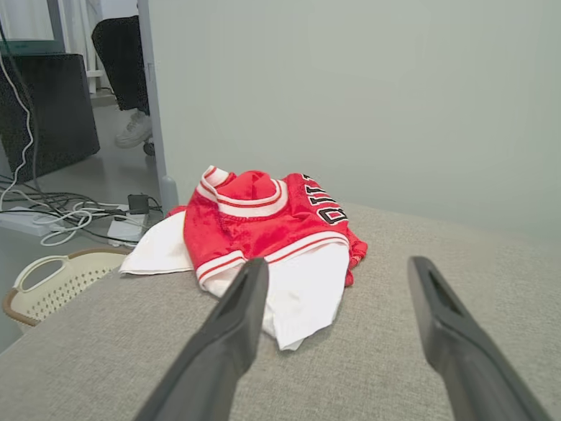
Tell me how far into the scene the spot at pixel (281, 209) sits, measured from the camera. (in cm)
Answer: Approximately 39.6 centimetres.
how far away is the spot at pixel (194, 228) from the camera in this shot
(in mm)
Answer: Roughly 372 millimetres.
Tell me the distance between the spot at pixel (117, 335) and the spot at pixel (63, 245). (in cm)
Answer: The distance is about 105.5 centimetres.
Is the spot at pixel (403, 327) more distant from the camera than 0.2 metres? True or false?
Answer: true
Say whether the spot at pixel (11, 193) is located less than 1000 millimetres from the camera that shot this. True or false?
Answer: false
